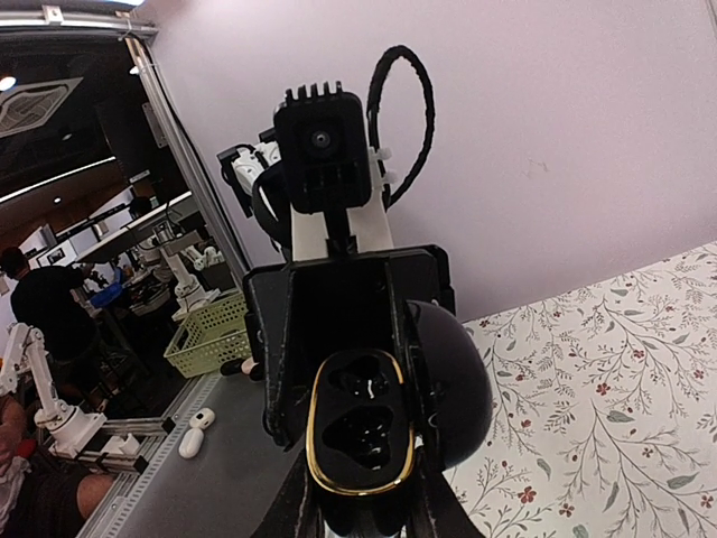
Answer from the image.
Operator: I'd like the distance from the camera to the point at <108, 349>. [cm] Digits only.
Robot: 282.2
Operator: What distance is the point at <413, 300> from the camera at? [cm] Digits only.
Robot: 12.5
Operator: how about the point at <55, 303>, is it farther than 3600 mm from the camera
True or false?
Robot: False
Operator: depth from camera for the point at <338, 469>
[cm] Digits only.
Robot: 7.2
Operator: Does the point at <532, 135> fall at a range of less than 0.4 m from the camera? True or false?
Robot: False
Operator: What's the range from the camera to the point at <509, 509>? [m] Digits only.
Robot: 0.304
